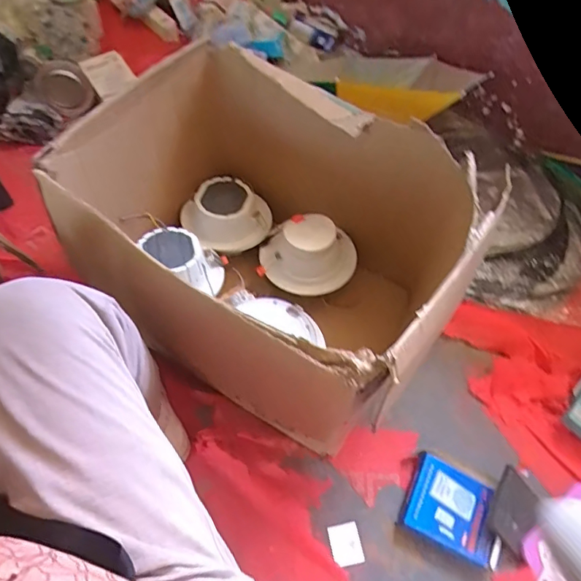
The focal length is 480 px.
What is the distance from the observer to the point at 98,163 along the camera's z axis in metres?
0.710

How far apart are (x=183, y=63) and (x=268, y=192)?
32.4 cm

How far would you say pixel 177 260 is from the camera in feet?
2.789

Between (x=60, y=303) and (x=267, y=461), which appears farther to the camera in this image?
(x=267, y=461)

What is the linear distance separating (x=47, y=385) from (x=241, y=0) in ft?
4.606

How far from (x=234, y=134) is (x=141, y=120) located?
200 mm

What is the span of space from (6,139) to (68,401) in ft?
3.507

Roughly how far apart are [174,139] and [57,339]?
1.768ft

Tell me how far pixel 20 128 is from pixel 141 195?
1.735 feet

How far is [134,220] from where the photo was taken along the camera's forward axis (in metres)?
0.858

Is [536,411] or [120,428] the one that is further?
[536,411]

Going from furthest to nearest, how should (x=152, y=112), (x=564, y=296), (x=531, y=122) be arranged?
(x=531, y=122) → (x=564, y=296) → (x=152, y=112)

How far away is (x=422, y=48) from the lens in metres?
1.357

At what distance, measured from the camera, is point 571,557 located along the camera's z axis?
0.418m

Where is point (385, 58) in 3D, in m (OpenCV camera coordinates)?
(0.277, -0.674, 1.390)

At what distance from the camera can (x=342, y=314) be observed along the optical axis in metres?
0.936

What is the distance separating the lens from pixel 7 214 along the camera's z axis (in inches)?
42.53

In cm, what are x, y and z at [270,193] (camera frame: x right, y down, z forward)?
(-4.2, -20.5, 101.2)

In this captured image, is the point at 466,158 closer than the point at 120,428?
No

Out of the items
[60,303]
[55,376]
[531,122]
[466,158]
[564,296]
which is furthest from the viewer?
[531,122]

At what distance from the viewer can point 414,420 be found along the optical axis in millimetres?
875

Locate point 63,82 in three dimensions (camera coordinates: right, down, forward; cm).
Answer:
(-56.2, -51.6, 118.5)

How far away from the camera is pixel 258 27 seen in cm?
134.4
